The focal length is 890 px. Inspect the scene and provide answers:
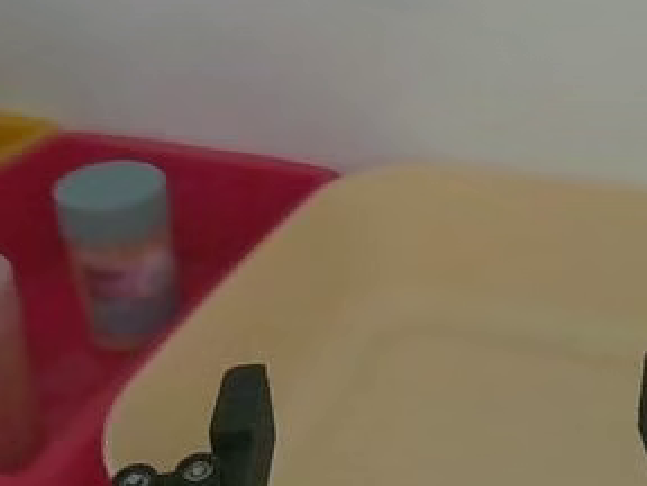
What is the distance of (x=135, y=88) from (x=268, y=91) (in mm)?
81

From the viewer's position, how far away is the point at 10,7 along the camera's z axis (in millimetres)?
500

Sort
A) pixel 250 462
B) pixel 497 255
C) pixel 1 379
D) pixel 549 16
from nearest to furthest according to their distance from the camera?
pixel 250 462, pixel 1 379, pixel 549 16, pixel 497 255

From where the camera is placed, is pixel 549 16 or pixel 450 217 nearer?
pixel 549 16

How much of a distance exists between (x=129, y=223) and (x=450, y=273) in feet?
0.509

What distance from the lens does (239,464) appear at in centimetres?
15.8

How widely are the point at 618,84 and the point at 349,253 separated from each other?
0.149 metres

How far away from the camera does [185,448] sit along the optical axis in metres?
0.315

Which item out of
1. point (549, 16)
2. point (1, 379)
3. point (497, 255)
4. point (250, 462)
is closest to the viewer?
point (250, 462)

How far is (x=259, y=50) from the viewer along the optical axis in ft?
1.483

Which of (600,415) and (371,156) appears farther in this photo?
(371,156)

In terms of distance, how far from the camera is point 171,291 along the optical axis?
43.5 centimetres

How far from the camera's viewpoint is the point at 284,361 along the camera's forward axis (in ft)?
1.261

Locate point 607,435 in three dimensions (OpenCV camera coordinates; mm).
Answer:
(120, 81, 366)

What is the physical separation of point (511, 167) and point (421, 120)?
5.0cm

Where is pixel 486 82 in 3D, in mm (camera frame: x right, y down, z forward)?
(78, -77, 411)

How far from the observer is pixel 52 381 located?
1.374 ft

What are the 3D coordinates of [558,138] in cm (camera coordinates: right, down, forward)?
(11.2, -5.0, 40.9)

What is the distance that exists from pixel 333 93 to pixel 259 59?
43mm

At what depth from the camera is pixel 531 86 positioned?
40.4 cm

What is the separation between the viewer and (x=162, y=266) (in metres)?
0.421

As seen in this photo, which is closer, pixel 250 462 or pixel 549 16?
pixel 250 462

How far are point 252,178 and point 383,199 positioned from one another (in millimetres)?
71
